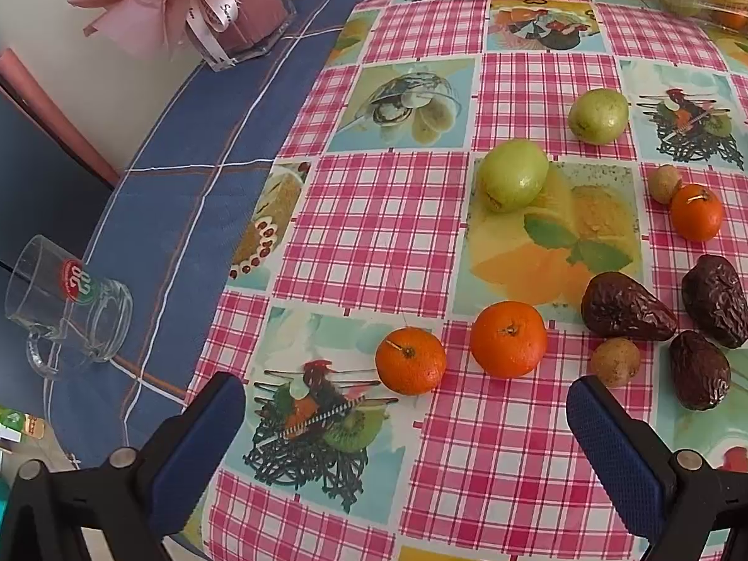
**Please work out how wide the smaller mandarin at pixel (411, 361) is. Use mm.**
I'd say 36 mm.

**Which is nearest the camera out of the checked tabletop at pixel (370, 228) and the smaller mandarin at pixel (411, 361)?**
Closer: the smaller mandarin

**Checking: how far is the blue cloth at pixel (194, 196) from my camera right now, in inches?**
Its depth is about 13 in.

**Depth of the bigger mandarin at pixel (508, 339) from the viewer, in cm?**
17 cm or so.

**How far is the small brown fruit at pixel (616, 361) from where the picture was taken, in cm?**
It's 16 cm away.

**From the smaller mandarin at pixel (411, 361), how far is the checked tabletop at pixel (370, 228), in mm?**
roughly 107 mm

